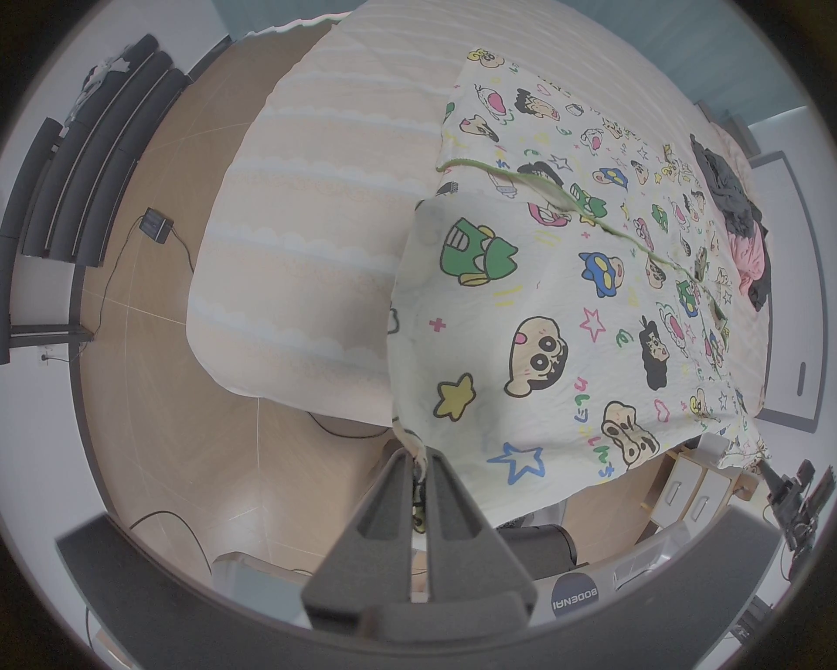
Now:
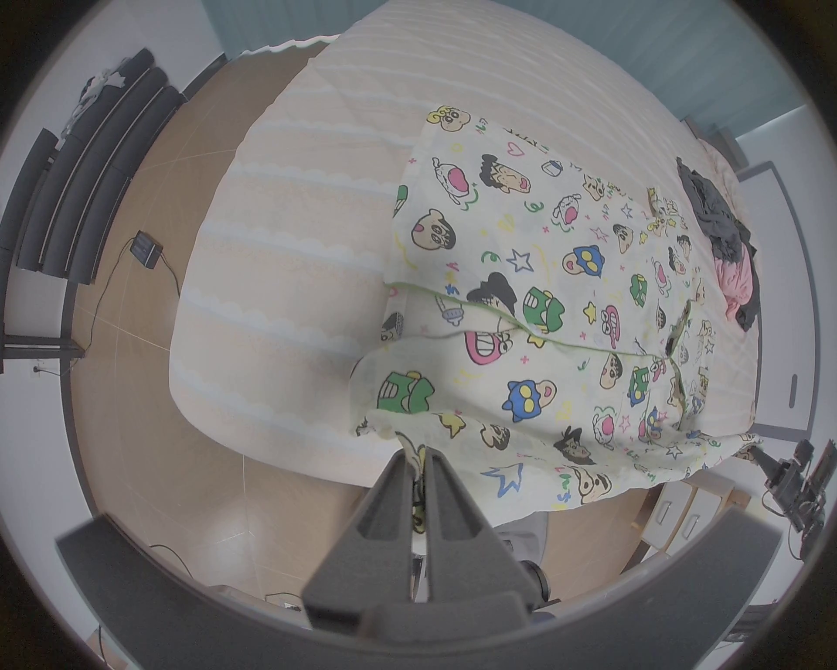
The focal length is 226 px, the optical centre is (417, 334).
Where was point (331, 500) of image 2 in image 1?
[347, 470]
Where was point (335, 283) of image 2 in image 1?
[377, 205]
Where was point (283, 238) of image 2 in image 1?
[322, 167]
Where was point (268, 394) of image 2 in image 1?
[302, 318]
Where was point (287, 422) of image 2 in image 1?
[321, 348]
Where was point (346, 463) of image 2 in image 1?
[385, 393]
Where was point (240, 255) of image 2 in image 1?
[275, 184]
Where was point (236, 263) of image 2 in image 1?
[270, 192]
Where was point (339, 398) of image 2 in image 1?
[381, 318]
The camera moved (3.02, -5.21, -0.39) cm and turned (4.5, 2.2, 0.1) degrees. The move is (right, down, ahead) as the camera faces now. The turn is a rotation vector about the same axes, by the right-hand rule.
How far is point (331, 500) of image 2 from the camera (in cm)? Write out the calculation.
In image 1: (347, 470)
Lens distortion: too large to triangulate
Estimated depth ≈ 58.1 cm
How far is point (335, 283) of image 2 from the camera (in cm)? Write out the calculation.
In image 1: (377, 205)
Lens distortion: too large to triangulate
Estimated depth ≈ 18.7 cm
